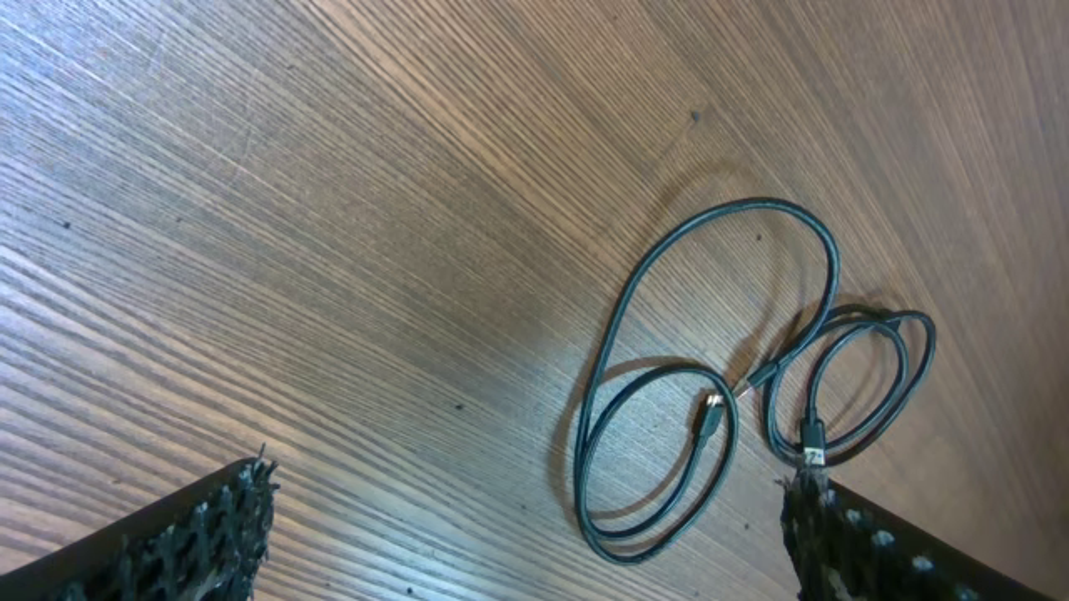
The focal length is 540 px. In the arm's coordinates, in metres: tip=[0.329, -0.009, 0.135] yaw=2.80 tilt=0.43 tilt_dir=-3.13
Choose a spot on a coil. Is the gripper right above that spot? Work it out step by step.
Coil: pixel (926, 349)
Where the gripper would land: (391, 279)
Gap right in the image ~ 0.389 m
Gap up in the image ~ -0.093 m
Image right, in the arm's axes = (cos(yaw), sin(yaw)) = (cos(2.80), sin(2.80)) = (-0.942, 0.335)
Image up, in the arm's axes = (-sin(yaw), cos(yaw)) = (-0.335, -0.942)
Move = gap right * image right + gap up * image up = 0.389 * (-0.942, 0.335) + (-0.093) * (-0.335, -0.942) = (-0.335, 0.218) m
New position = tip + move = (0.329, -0.009) + (-0.335, 0.218) = (-0.006, 0.209) m
Distance to move = sqrt((-0.335)**2 + 0.218**2) = 0.400 m
Lined up (within 0.02 m)? 0.400 >= 0.02, so no
